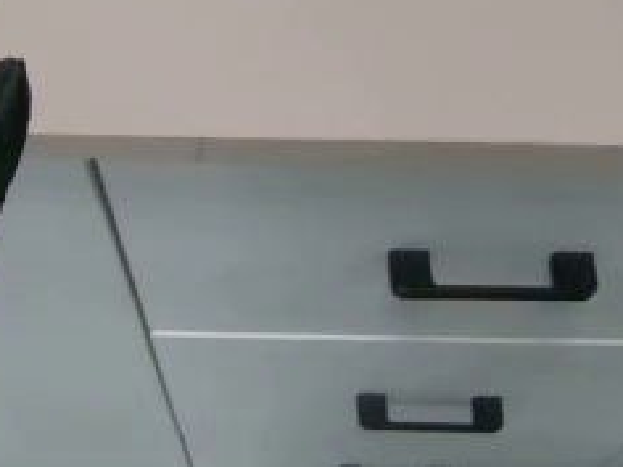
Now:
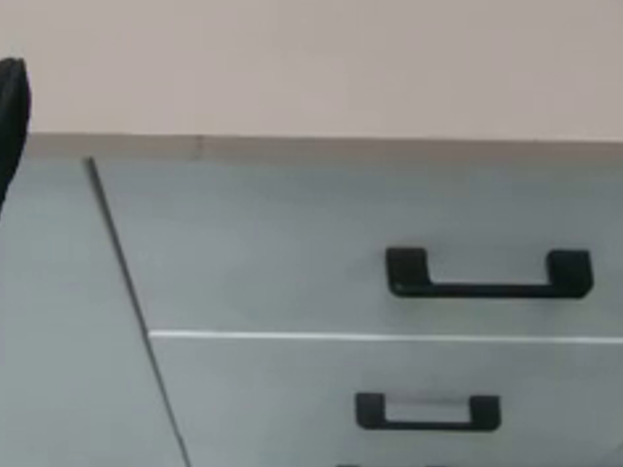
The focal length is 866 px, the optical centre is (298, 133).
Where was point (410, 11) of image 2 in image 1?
[413, 13]
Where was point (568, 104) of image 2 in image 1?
[572, 107]
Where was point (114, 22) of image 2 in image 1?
[116, 23]
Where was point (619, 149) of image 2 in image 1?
[622, 152]
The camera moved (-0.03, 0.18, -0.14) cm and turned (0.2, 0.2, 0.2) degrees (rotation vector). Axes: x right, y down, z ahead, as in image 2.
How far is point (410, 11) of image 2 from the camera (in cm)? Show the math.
In image 1: (413, 13)
Lens distortion: small
Corrected for the turn = (413, 13) rotated by (-0.2, -0.2, -0.2) degrees = (409, 16)
Parallax in y = 16 - 11 = 5 px, too small to triangulate
Depth by eye ~ 37.0 cm
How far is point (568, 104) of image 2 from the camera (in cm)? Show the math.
In image 1: (572, 107)
Lens distortion: small
Corrected for the turn = (572, 107) rotated by (-0.2, -0.2, -0.2) degrees = (569, 109)
Parallax in y = 109 - 104 = 5 px, too small to triangulate
Depth by eye ~ 33.8 cm
